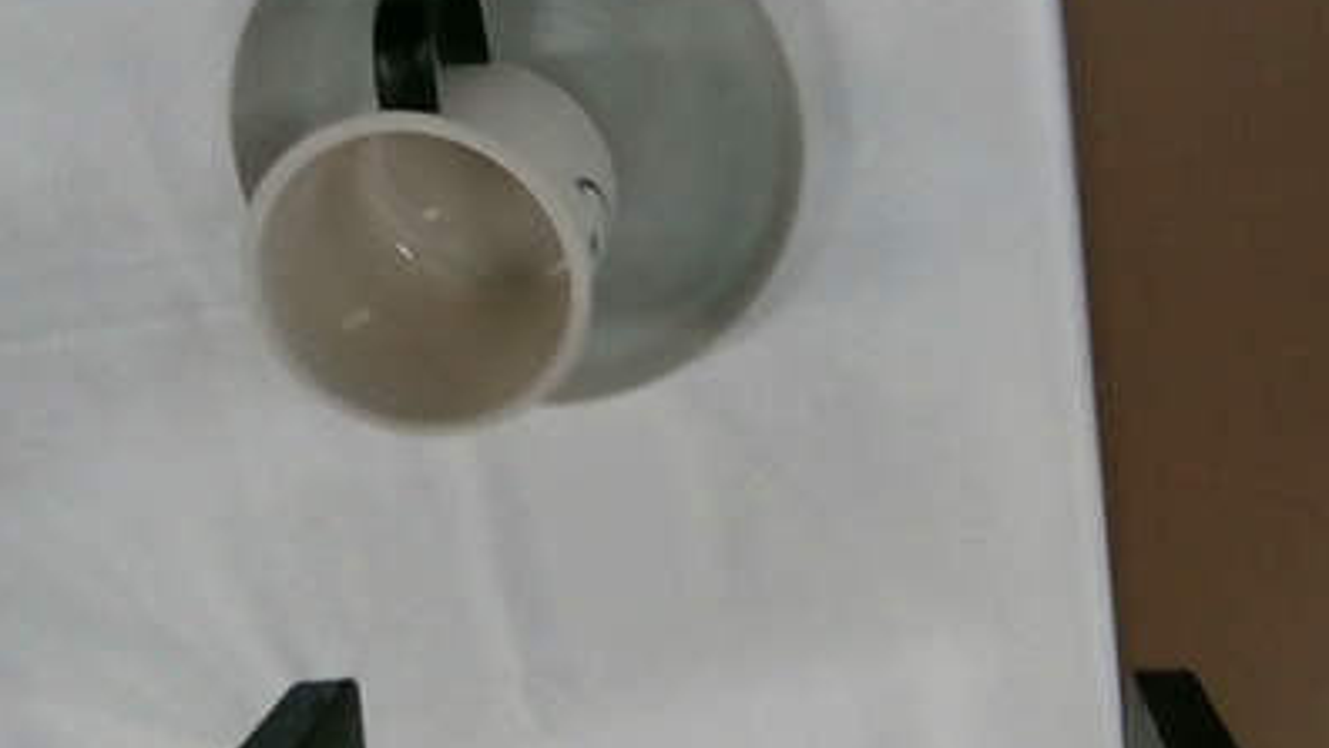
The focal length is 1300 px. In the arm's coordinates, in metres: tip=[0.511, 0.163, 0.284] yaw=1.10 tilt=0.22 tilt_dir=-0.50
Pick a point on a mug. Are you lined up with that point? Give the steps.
Mug: at (427, 239)
Spot straight below the gripper: (796, 124)
Error right in the image ≈ -0.126 m
Error up in the image ≈ -0.038 m
Image right, in the arm's axes = (cos(yaw), sin(yaw)) = (cos(1.10), sin(1.10)) = (0.454, 0.891)
Image up, in the arm's axes = (-sin(yaw), cos(yaw)) = (-0.891, 0.454)
Move = error right * image right + error up * image up = -0.126 * (0.454, 0.891) + (-0.038) * (-0.891, 0.454) = (-0.023, -0.130) m
Target = tip + move = (0.511, 0.163) + (-0.023, -0.130) = (0.488, 0.033) m
Length of the move = sqrt((-0.023)^2 + (-0.130)^2) = 0.132 m
Lined up (within 0.02 m)? 0.132 >= 0.02, so no
